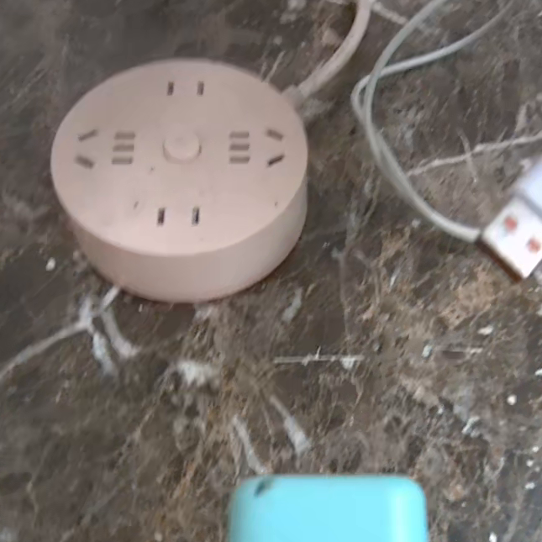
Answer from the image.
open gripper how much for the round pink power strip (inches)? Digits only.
3.7
